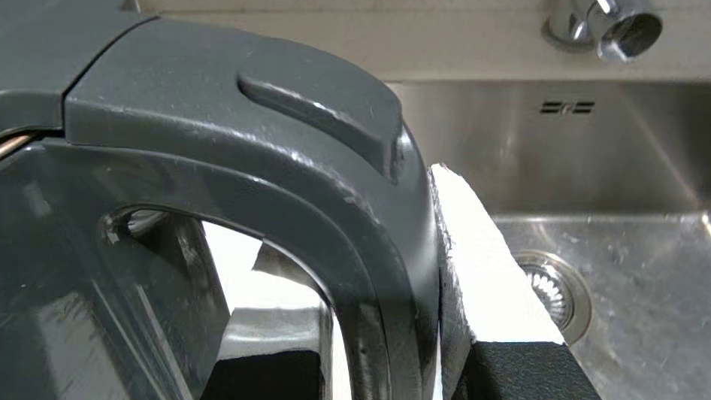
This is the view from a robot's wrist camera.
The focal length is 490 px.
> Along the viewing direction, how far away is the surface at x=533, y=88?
It's about 43.2 cm away.
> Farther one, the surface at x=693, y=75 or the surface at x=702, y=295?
The surface at x=702, y=295 is the farther one.
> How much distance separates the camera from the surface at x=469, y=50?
Somewhere near 43.2 cm.
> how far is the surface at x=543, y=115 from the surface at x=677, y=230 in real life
Approximately 25.6 cm.
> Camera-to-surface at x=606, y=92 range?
About 43.9 cm.
